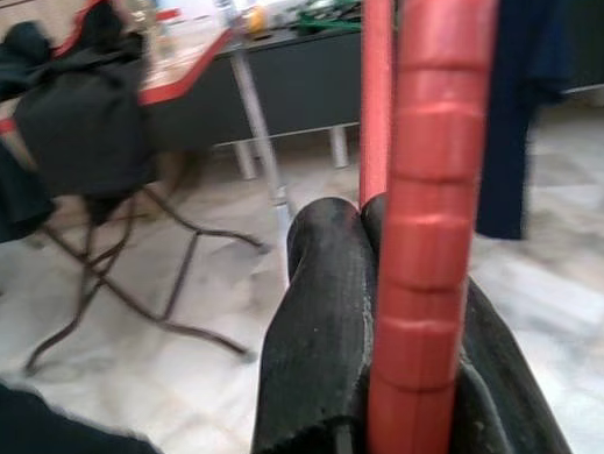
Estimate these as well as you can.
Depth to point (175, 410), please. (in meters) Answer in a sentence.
The camera is separated from point (175, 410) by 1.005 meters.
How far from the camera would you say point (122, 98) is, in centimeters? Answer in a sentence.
In this image, the depth of point (122, 98) is roughly 58.1 centimeters.
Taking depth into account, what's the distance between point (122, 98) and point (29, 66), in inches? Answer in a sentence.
The distance of point (122, 98) from point (29, 66) is about 14.1 inches.
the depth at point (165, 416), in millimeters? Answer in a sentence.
Point (165, 416) has a depth from the camera of 997 millimeters.
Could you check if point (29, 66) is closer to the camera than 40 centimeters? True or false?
False
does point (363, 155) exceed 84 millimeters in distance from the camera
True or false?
True
